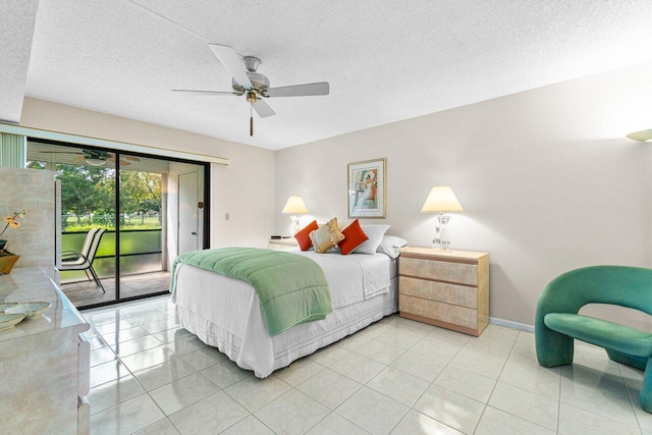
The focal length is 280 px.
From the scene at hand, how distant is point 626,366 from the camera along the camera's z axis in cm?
225

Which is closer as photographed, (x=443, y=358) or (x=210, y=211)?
(x=443, y=358)

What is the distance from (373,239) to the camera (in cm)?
353

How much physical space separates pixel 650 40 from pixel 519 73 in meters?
0.81

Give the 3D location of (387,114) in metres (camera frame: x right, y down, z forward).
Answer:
(0.79, -1.32, 3.64)

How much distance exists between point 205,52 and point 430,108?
2505 millimetres

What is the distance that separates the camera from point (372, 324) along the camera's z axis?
125 inches

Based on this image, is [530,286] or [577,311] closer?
[577,311]

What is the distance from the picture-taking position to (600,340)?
186 cm

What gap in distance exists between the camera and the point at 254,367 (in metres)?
2.05

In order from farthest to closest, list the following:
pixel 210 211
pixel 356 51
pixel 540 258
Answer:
1. pixel 210 211
2. pixel 540 258
3. pixel 356 51

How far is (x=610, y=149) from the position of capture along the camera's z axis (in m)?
2.53

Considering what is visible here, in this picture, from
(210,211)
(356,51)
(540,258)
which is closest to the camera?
(356,51)

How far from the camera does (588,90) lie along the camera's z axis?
8.65ft

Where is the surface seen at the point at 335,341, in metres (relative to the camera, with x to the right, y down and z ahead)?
(0.09, 1.18, 2.71)

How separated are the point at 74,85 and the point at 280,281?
288 cm

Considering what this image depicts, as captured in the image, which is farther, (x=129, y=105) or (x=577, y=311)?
(x=129, y=105)

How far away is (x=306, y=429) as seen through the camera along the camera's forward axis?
160 cm

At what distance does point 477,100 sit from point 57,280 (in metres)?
4.22

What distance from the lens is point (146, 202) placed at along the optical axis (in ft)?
13.8

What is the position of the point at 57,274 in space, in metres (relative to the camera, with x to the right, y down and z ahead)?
(-2.01, 0.43, 2.13)

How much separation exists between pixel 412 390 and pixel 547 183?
238cm

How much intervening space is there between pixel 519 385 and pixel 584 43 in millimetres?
2572
